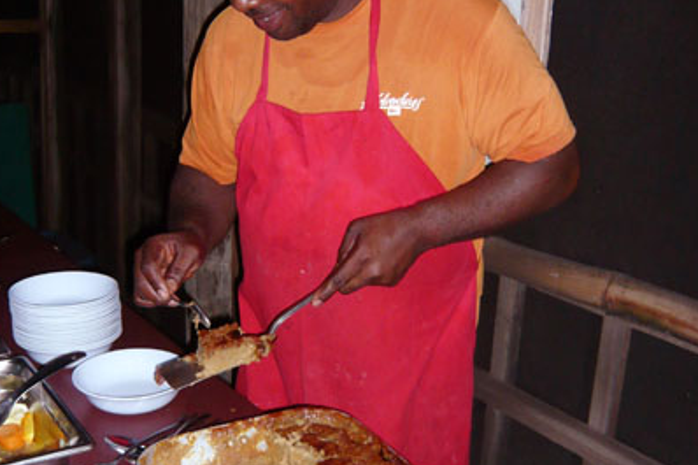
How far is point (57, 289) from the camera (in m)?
2.359
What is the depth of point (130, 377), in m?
1.960
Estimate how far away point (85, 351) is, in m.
2.109
